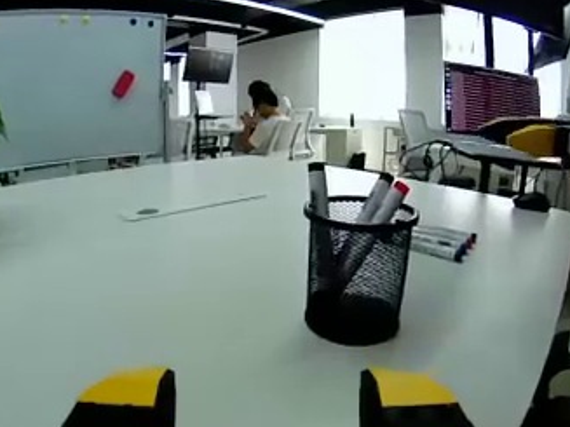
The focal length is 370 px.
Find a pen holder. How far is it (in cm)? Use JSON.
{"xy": [356, 260], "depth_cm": 24.7}
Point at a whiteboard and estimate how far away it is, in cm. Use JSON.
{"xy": [53, 67], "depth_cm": 113.5}
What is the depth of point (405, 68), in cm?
452.6
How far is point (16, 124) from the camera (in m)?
1.099
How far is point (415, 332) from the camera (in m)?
0.275
